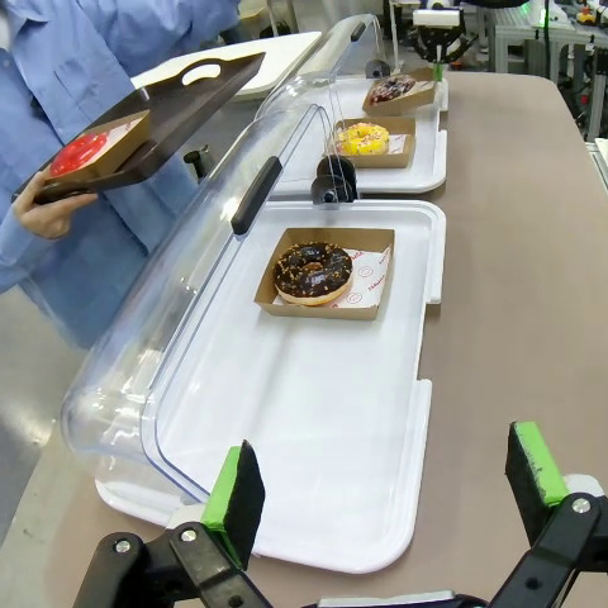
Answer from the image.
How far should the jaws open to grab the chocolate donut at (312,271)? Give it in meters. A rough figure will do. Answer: 0.09 m
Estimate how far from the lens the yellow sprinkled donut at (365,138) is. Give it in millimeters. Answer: 718 mm
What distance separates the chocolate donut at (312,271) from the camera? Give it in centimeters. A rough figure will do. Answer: 53 cm
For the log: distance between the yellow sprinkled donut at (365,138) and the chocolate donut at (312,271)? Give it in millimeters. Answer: 314 mm
